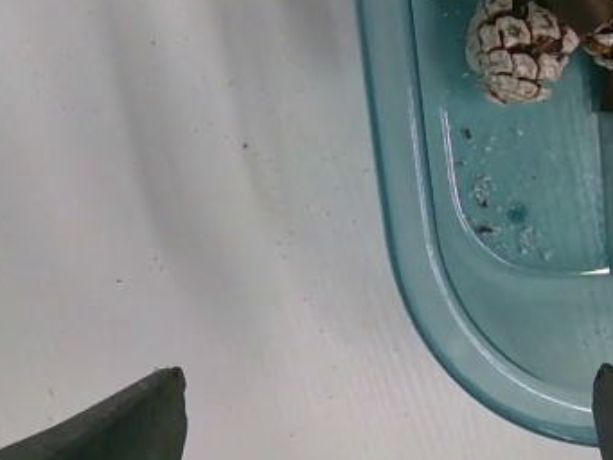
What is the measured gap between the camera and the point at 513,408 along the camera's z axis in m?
0.199

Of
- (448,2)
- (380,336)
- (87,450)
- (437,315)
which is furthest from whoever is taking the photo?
(380,336)

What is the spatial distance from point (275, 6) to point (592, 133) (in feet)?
0.426

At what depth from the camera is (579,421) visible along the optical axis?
0.200 meters

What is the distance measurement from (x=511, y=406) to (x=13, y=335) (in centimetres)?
19.1

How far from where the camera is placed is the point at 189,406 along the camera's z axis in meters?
0.286

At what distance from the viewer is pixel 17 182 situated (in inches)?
10.76

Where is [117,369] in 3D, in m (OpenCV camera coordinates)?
(-0.074, 0.055, 0.284)

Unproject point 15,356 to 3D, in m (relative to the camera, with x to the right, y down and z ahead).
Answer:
(-0.111, 0.050, 0.282)

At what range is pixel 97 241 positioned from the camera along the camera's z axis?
10.89 inches

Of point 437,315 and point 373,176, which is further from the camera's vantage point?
point 373,176

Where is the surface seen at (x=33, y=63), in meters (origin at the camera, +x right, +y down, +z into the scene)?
(-0.095, -0.058, 0.268)

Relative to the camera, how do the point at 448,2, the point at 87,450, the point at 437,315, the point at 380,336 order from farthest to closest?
1. the point at 380,336
2. the point at 448,2
3. the point at 437,315
4. the point at 87,450

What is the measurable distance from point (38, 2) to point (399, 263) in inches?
6.42

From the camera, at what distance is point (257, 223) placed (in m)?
0.276

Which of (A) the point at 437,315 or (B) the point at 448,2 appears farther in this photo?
(B) the point at 448,2

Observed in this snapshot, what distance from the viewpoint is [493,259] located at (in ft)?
0.910

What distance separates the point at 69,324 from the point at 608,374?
0.698 feet

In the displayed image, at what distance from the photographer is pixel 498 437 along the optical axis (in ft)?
0.951

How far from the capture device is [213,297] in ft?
0.919

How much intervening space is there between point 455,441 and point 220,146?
0.155 m

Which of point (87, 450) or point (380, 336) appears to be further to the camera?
point (380, 336)

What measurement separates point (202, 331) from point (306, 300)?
0.140 feet
